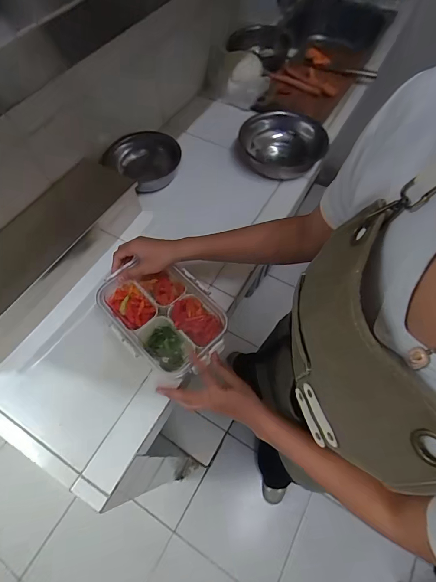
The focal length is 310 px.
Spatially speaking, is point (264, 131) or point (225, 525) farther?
point (225, 525)

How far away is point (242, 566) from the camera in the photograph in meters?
1.141

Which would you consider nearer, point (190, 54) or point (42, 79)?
point (42, 79)

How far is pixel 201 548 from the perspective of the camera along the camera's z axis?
1163 millimetres

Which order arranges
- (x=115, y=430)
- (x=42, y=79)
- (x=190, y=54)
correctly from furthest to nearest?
1. (x=190, y=54)
2. (x=115, y=430)
3. (x=42, y=79)

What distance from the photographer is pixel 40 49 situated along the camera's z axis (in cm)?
32.9

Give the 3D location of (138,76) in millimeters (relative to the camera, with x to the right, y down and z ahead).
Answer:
(-268, -729, 1038)

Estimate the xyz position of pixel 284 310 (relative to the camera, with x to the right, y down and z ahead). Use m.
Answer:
(0.280, 0.084, 1.296)

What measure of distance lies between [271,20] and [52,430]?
1652mm

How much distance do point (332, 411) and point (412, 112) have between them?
0.272 metres

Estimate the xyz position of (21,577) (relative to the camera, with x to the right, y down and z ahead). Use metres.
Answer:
(-0.733, 1.069, 1.140)

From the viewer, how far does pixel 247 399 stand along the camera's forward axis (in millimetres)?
474

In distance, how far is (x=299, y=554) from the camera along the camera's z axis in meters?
1.140

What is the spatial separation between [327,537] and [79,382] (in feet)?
3.817

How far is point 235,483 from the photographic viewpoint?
1.243 meters

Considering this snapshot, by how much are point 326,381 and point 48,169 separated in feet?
2.776

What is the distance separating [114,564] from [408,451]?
1.334 m

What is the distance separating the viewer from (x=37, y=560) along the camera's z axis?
108.2 cm

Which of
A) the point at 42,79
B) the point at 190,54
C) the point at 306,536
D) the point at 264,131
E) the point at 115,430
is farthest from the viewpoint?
the point at 306,536

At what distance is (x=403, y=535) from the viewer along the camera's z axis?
354 mm

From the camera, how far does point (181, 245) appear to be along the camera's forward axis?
0.536 meters

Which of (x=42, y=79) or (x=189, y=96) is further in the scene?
(x=189, y=96)

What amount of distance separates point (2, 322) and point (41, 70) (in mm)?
466
